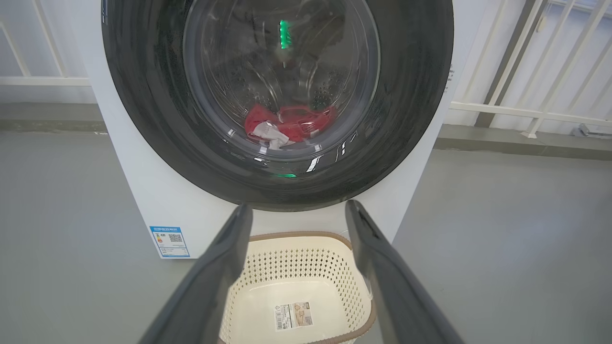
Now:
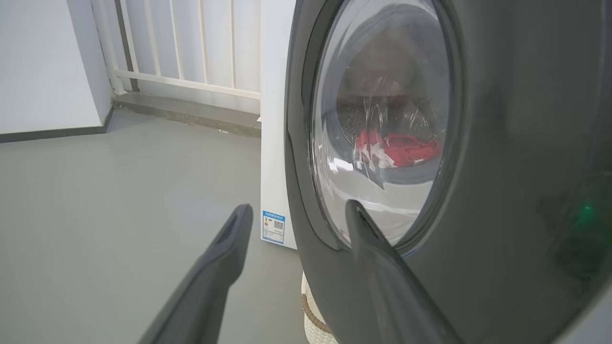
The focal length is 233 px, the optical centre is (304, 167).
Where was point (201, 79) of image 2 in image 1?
[55, 72]
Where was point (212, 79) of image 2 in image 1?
[73, 69]
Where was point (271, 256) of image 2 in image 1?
[178, 274]
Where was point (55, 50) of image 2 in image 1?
out of view
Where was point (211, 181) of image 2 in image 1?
[91, 200]
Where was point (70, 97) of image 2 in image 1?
out of view
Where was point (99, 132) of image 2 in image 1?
out of view
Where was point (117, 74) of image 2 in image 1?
out of view
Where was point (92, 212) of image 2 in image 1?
out of view
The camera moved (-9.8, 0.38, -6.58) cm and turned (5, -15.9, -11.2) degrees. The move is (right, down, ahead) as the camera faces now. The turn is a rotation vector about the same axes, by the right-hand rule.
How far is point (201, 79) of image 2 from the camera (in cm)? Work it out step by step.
In image 1: (55, 72)
Lens distortion: too large to triangulate
Depth by eye ≈ 123.5 cm
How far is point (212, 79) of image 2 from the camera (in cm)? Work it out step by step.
In image 1: (73, 69)
Lens distortion: too large to triangulate
Depth by eye ≈ 121.6 cm
